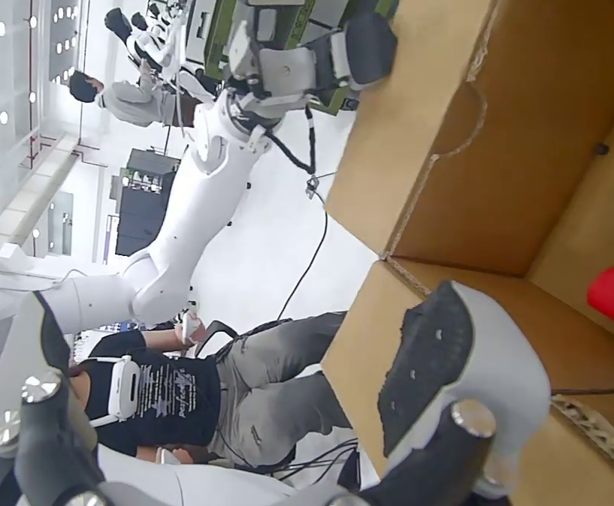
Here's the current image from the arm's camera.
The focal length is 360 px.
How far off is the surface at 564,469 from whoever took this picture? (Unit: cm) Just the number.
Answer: 17
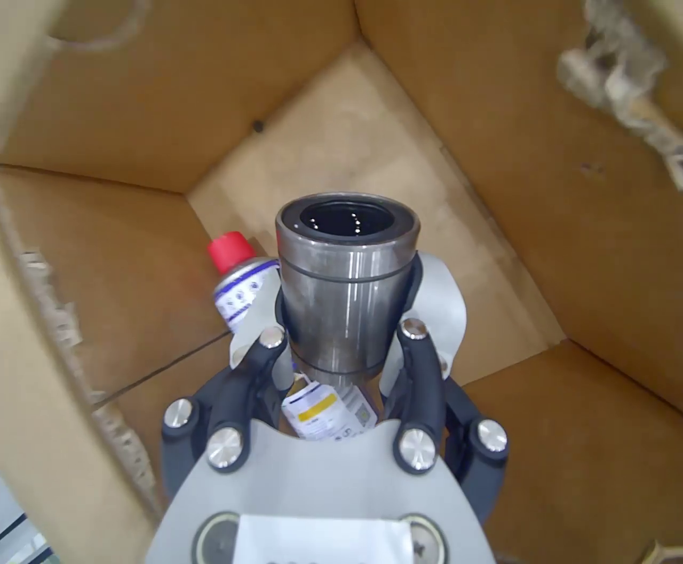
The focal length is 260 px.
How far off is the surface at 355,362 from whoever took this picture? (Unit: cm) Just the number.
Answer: 10
